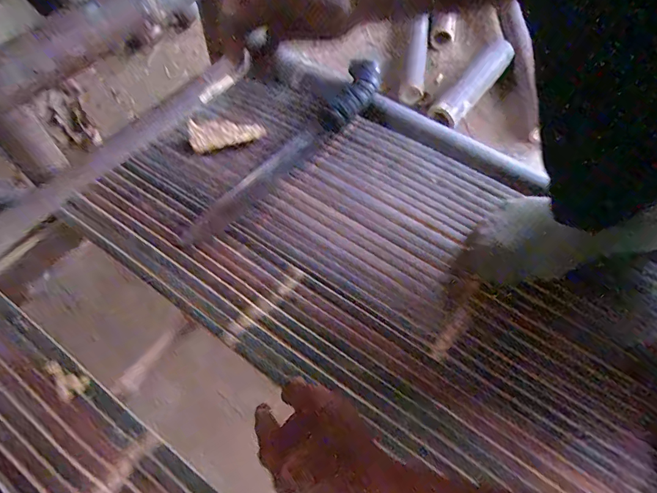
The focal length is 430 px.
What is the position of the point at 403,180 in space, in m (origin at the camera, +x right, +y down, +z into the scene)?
(0.096, -0.085, 0.549)

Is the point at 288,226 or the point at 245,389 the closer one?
the point at 288,226

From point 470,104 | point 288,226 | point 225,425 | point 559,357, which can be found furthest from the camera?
point 470,104

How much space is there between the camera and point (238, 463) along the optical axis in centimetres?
75.0

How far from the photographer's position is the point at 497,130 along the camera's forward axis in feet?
3.661

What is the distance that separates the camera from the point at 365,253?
19.58 inches

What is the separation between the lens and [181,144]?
57.8cm

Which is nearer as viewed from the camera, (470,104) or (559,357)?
(559,357)

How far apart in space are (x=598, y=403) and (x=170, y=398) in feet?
2.045

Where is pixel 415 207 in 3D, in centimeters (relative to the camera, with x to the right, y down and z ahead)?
(10.8, -4.8, 52.9)

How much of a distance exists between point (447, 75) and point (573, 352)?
0.969 m

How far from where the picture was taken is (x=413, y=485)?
1.075 feet

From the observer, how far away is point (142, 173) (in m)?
0.535

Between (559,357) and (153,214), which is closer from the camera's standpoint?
(559,357)

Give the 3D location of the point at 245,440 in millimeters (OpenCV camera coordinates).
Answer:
(-146, 342, 765)

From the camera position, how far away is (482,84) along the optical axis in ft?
3.633

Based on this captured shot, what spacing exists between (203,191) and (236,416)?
435mm

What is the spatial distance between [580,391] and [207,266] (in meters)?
0.401

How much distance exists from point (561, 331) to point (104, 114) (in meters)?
1.185

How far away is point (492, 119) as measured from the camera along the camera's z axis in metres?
1.116

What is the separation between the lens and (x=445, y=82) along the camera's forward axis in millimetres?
1176

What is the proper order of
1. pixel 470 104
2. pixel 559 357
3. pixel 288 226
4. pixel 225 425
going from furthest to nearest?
1. pixel 470 104
2. pixel 225 425
3. pixel 288 226
4. pixel 559 357

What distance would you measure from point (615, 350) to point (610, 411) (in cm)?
6.6
